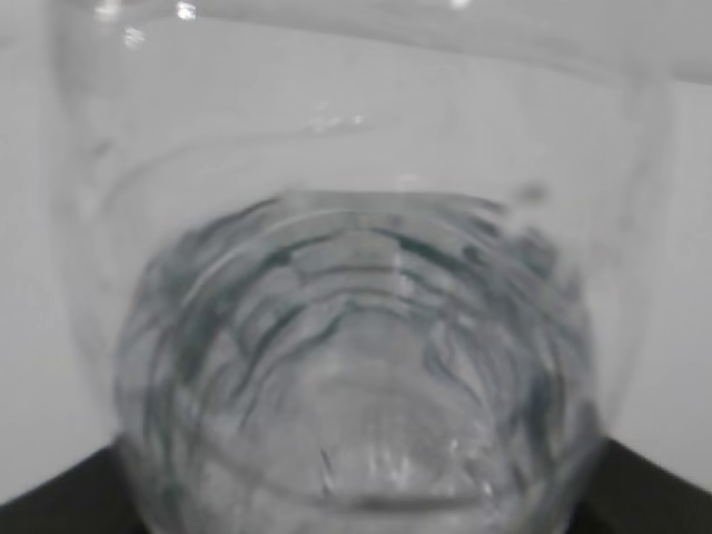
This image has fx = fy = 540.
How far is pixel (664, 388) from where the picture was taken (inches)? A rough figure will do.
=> About 7 inches from the camera.
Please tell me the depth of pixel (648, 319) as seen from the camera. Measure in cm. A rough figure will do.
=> Depth: 20 centimetres.
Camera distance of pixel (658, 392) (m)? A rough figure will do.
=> That's 0.18 metres.
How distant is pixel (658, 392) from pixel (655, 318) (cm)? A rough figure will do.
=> Straight line: 3 centimetres.
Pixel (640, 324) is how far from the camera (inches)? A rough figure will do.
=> I'd estimate 8 inches.
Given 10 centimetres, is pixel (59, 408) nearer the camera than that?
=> no
